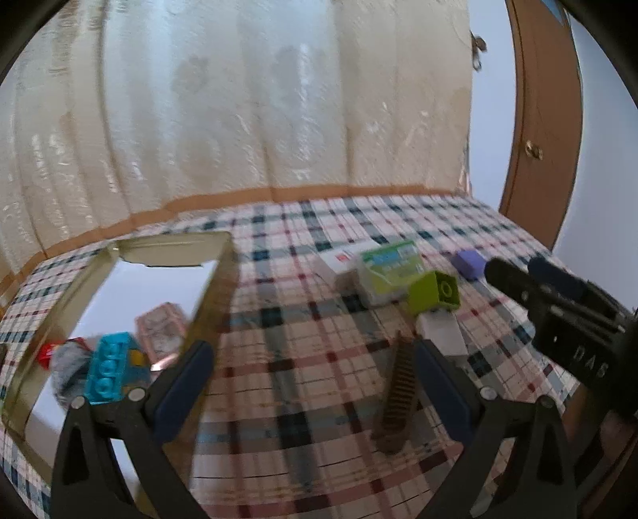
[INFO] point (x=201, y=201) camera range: 41.5 centimeters
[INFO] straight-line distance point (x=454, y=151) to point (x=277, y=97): 40.3 centimeters
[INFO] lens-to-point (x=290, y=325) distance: 21.6 centimeters
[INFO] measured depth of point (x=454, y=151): 44.1 centimeters
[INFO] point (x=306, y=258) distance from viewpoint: 30.4 centimeters
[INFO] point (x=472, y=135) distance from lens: 47.8 centimeters
